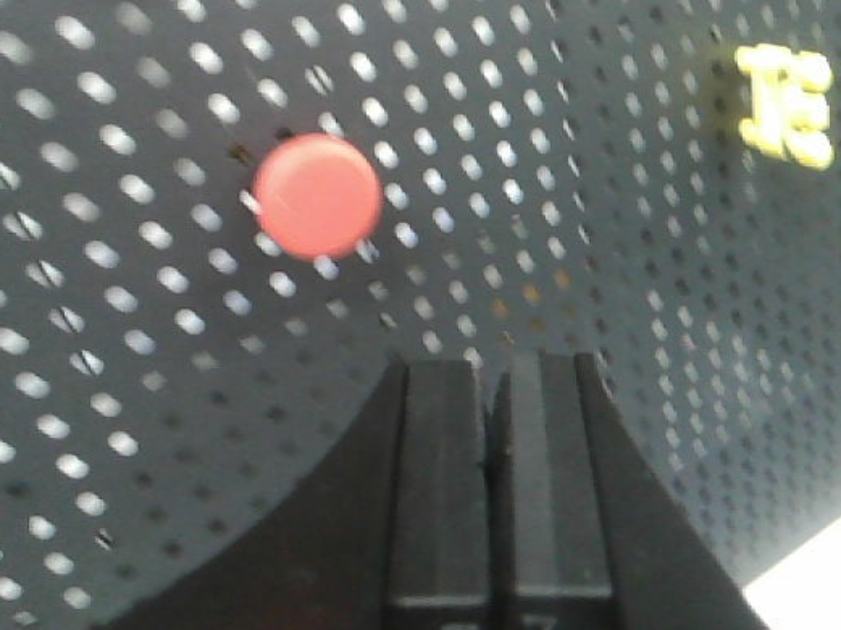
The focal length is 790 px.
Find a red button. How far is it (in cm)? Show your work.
Pixel: (318, 188)
Endpoints: (272, 151), (360, 239)
Size in the image = √((360 - 272)² + (239 - 151)²) = 124 px
Physical size ≈ 4.1 cm
Distance = focal length × physical size / size in the image = 790 × 4.1 / 124 = 26.1 cm
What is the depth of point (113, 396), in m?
0.255
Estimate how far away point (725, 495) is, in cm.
43.6
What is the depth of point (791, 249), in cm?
40.7
